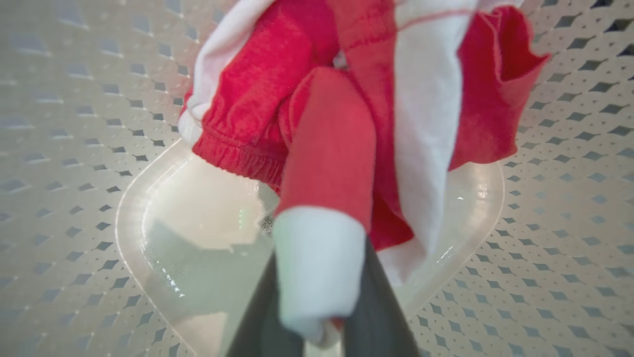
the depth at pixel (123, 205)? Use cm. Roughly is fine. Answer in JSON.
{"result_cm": 13}
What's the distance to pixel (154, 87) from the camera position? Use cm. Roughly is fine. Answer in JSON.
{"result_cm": 10}
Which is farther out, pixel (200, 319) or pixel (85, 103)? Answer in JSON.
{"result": "pixel (200, 319)"}
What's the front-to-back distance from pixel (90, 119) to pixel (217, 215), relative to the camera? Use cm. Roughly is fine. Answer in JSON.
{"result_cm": 8}
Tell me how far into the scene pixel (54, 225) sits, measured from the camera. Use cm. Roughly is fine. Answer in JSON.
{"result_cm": 10}
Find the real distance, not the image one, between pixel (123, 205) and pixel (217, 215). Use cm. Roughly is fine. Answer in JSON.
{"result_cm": 5}
